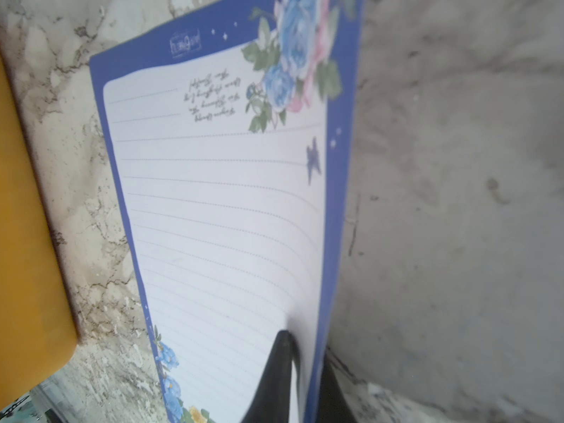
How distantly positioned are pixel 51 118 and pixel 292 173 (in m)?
0.207

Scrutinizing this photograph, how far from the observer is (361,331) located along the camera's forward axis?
0.277 feet

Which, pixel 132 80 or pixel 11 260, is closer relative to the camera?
pixel 132 80

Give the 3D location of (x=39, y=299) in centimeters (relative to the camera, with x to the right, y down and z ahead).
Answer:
(-23.0, 7.7, 23.4)

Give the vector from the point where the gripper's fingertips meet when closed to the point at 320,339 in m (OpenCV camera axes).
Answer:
(0.011, -0.004, -0.005)

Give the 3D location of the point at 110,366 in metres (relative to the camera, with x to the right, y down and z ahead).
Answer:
(-0.176, 0.148, 0.252)

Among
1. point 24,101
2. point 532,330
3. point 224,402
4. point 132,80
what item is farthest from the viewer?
point 24,101

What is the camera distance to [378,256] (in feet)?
0.245

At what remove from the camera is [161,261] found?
0.475ft

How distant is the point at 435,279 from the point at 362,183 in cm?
3.3

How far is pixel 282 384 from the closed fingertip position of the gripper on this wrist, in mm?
25

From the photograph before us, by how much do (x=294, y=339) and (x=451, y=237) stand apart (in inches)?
2.79

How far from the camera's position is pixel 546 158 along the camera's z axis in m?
0.050

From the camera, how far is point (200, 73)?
0.096 metres

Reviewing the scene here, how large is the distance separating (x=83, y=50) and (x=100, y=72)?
1.9 cm

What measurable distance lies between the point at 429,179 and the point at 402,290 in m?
0.033

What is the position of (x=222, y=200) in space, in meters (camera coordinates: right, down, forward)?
(-0.026, -0.005, 0.105)

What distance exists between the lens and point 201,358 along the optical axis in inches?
5.82

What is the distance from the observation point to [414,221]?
6.7 centimetres

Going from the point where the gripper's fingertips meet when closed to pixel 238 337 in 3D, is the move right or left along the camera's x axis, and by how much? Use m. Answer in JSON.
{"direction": "left", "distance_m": 0.026}

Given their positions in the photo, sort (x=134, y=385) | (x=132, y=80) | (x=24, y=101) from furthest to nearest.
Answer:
1. (x=134, y=385)
2. (x=24, y=101)
3. (x=132, y=80)

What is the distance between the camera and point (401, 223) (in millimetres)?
69

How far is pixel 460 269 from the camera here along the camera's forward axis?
0.209 ft

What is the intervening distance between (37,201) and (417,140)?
0.308m

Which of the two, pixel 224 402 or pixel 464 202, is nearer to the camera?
pixel 464 202

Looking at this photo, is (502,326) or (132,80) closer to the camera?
(502,326)

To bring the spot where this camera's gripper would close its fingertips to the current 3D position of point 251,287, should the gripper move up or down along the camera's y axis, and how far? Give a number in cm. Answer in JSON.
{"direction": "up", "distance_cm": 1.8}
